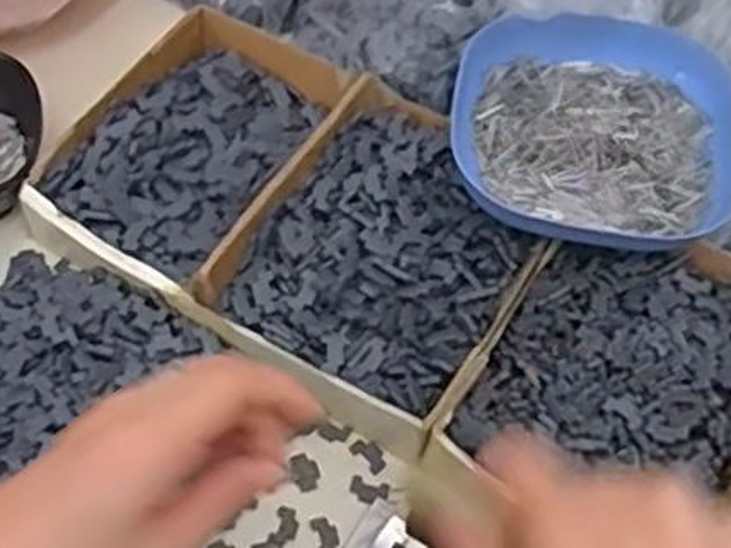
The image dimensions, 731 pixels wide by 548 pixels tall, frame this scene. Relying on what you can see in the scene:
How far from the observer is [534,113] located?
20.18 inches

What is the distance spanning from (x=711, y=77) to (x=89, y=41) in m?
0.368

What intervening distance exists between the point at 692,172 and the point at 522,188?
8.5cm

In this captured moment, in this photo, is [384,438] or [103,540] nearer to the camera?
[103,540]

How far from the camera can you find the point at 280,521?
43.9 cm

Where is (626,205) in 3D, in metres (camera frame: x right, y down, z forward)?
(0.128, -0.034, 0.491)

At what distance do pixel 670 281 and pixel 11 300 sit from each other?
329mm

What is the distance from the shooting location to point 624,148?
1.651 ft

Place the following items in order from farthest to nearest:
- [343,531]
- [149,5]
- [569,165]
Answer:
[149,5] > [569,165] > [343,531]

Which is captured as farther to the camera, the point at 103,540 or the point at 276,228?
the point at 276,228

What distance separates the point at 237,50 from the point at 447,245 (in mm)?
183

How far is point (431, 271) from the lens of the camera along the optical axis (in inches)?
19.00

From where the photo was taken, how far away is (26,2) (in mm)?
539

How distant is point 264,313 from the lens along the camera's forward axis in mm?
452

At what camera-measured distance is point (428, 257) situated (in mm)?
487

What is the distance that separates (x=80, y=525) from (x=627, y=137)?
340 mm

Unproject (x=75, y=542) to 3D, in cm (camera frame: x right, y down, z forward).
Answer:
(-9.2, 8.5, 29.6)

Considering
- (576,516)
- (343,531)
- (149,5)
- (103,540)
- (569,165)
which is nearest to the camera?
(576,516)

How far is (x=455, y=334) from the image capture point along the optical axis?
0.469m

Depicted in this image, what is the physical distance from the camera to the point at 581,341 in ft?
1.530

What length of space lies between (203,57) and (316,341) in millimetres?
211

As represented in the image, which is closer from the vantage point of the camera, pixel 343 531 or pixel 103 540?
pixel 103 540

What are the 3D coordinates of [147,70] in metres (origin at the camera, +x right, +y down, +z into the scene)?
(-0.120, -0.112, 0.526)
